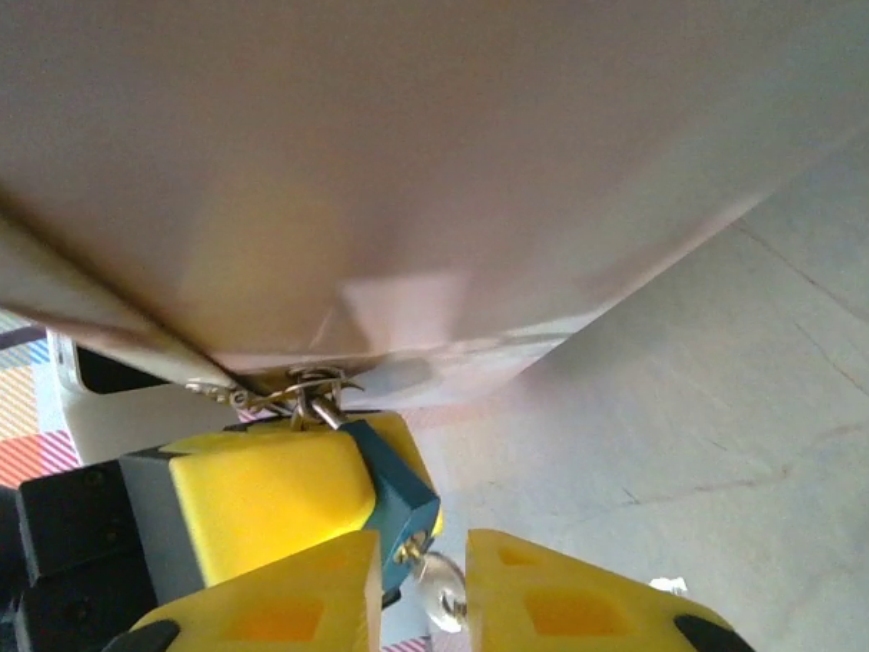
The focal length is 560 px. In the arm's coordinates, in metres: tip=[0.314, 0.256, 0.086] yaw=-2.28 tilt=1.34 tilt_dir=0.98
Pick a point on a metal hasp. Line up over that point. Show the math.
Metal hasp: at (312, 390)
Where the gripper would land: (809, 473)
Gap right in the image ≈ -0.040 m
Gap up in the image ≈ 0.008 m
Image right, in the arm's axes = (cos(yaw), sin(yaw)) = (cos(-2.28), sin(-2.28)) = (-0.651, -0.759)
Image up, in the arm's axes = (-sin(yaw), cos(yaw)) = (0.759, -0.651)
Move = gap right * image right + gap up * image up = -0.040 * (-0.651, -0.759) + 0.008 * (0.759, -0.651) = (0.032, 0.025) m
New position = tip + move = (0.314, 0.256) + (0.032, 0.025) = (0.346, 0.281) m
Length of the move = sqrt(0.032^2 + 0.025^2) = 0.041 m
Already lined up (within 0.02 m)? 0.041 >= 0.02, so no
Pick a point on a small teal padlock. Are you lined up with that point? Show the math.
Small teal padlock: at (395, 487)
Where the gripper would land: (809, 473)
Gap right in the image ≈ -0.015 m
Gap up in the image ≈ 0.002 m
Image right, in the arm's axes = (cos(yaw), sin(yaw)) = (cos(-2.28), sin(-2.28)) = (-0.651, -0.759)
Image up, in the arm's axes = (-sin(yaw), cos(yaw)) = (0.759, -0.651)
Move = gap right * image right + gap up * image up = -0.015 * (-0.651, -0.759) + 0.002 * (0.759, -0.651) = (0.011, 0.010) m
New position = tip + move = (0.314, 0.256) + (0.011, 0.010) = (0.325, 0.266) m
Length of the move = sqrt(0.011^2 + 0.010^2) = 0.015 m
Lined up (within 0.02 m)? 0.015 < 0.02, so yes
